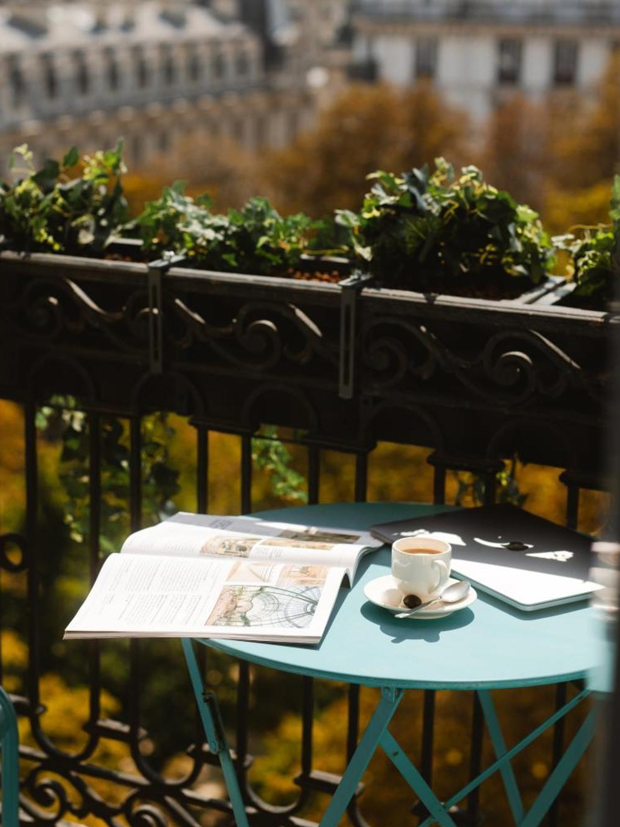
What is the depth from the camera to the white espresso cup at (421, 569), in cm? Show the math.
Edges: (422, 535), (422, 604)
Physical span across the line of sight ≈ 10.6 cm
Span in pixels = 604 - 535 = 69 px
Focal length ≈ 1510 px
Depth = focal length * physical span / span in pixels = 1510 * 10.6 / 69 = 232.0 cm
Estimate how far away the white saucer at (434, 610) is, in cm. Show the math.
Edges: (363, 591), (476, 599)
Physical span across the line of sight ≈ 17.7 cm
Span in pixels = sqrt((476 - 363)^2 + (599 - 591)^2) = 113 px
Depth = focal length * physical span / span in pixels = 1510 * 17.7 / 113 = 236.5 cm
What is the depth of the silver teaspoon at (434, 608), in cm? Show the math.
Edges: (394, 617), (470, 583)
Physical span across the line of sight ≈ 13.0 cm
Span in pixels = sqrt((470 - 394)^2 + (617 - 583)^2) = 83 px
Depth = focal length * physical span / span in pixels = 1510 * 13.0 / 83 = 236.5 cm
